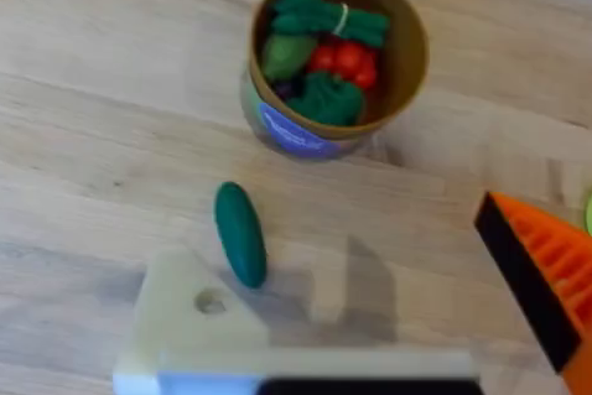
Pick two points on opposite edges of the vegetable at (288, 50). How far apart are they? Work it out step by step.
Physical span ≈ 3.2 cm
Opposite edges: (288, 78), (289, 34)
Span in pixels = √((289 - 288)² + (78 - 34)²) = 44 px
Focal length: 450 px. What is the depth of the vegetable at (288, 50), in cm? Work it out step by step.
Distance = focal length × physical span / span in pixels = 450 × 3.2 / 44 = 32.7 cm
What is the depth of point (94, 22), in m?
0.417
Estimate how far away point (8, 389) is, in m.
0.338
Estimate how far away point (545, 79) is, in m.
0.469
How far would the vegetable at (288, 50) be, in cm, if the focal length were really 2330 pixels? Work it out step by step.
Distance = focal length × physical span / span in pixels = 2330 × 3.2 / 44 = 169.5 cm
